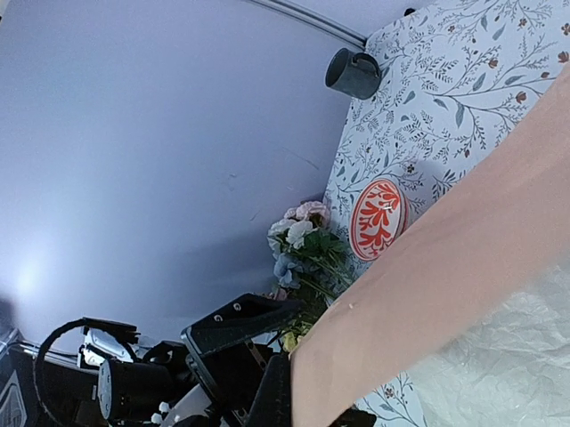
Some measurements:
- farther from camera: pixel (286, 323) than pixel (74, 68)? (yes/no)
- No.
- In this image, which is closer: pixel (356, 221) or pixel (339, 273)?
- It looks like pixel (356, 221) is nearer.
- How far from pixel (356, 221) is pixel (286, 323)? Report lengths in centimeters.
- Close to 29.6 centimeters.
- What's the camera's distance to pixel (313, 12)? Report lengths in centimeters.
- Estimated at 63.6 centimeters.
